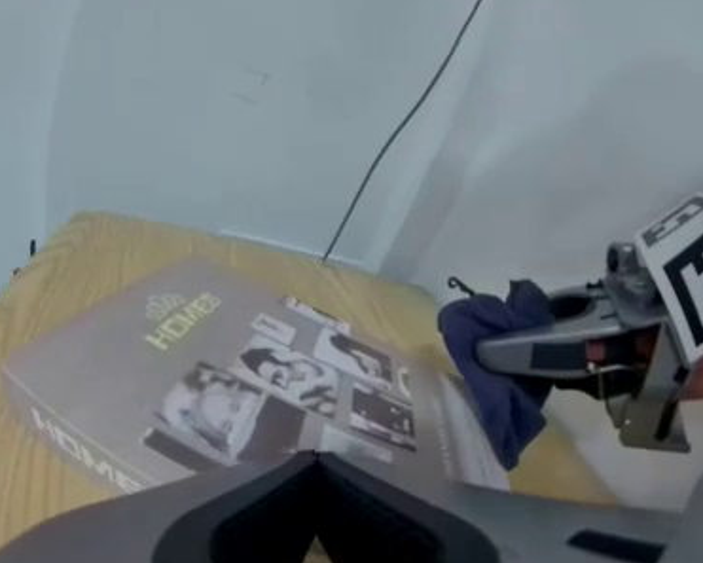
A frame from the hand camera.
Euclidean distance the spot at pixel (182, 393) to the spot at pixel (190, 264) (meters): 0.128
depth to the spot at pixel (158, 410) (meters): 0.095
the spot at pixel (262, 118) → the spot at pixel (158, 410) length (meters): 0.498
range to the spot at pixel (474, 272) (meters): 0.547
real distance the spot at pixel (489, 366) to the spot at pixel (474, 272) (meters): 0.386
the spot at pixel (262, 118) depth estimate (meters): 0.453
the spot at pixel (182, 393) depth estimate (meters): 0.108
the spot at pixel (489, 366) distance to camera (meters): 0.196
